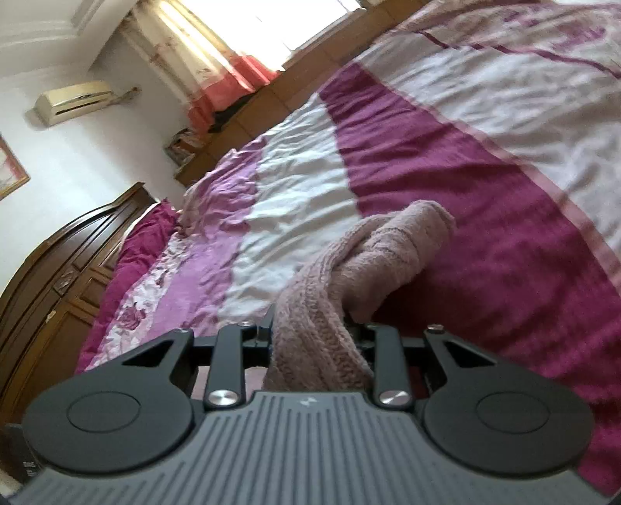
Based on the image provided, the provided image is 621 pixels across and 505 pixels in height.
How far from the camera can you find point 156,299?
95.6cm

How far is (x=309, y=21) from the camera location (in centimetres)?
219.0

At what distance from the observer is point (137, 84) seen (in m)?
2.295

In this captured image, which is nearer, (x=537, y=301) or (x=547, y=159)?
(x=537, y=301)

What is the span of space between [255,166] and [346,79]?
0.424 m

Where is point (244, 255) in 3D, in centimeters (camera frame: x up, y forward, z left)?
(-2.5, 57.5, 13.1)

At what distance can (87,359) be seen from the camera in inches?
28.30

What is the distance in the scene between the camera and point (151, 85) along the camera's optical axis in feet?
7.596

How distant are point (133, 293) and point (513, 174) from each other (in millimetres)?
1190

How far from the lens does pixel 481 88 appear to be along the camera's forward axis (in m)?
0.336

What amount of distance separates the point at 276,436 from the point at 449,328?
0.175 metres

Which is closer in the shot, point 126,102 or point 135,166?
point 135,166

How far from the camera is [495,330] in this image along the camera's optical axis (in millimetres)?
153

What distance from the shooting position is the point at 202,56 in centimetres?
209.4

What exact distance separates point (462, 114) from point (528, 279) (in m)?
0.283

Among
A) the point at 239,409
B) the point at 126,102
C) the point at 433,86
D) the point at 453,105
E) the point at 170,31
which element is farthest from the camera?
the point at 126,102

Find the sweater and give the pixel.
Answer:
(372,264)

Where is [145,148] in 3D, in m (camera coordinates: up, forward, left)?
(0.895, 2.330, 1.559)
